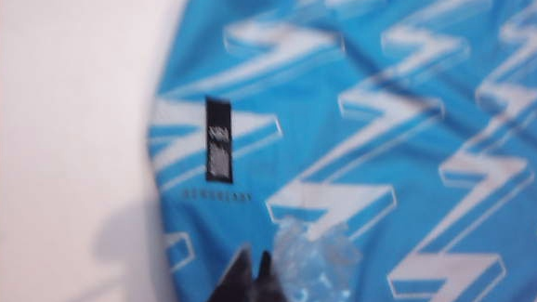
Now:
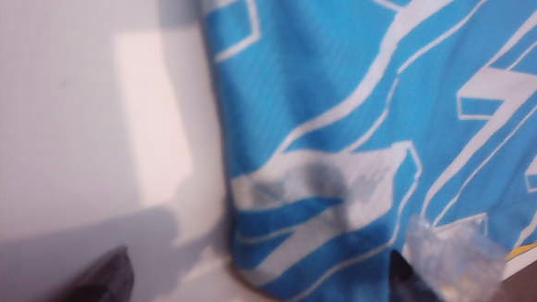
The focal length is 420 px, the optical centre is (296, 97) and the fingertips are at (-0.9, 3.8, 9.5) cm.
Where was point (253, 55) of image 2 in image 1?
[190, 267]
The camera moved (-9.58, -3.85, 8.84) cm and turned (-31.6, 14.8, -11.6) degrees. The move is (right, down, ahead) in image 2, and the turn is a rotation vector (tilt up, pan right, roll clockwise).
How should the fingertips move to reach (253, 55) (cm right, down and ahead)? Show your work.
Same point in image 1: (190, 267)
Lens distortion: small
Corrected for the turn = (190, 267) rotated by (31.6, -14.8, 11.6) degrees = (60, -6)
Disparity in x = 60 - 253 = -193 px
Pixels from centre = 60 - 296 = -236 px
Depth = (focal length · move right - pixels from centre · move ahead) / disparity = (420 · (-9.58) - (-236) · 8.84) / (-193) = (-4023.6 - (-2086.24)) / (-193) = -1937.36 / (-193) = 10.0 cm
Right of the camera = (x - centre x) · depth / focal length = (253 - 296) · 10.0 / 420 = -1.0 cm
Down from the camera = (y - centre y) · depth / focal length = (55 - 97) · 10.0 / 420 = -1.0 cm
From the fingertips = (right, down, depth) - fingertips = (-1.0, -1.0, 10.0) - (-0.9, 3.8, 9.5) = (-0.1, -4.8, 0.5) cm
Would closing now pinch that exact spot? no
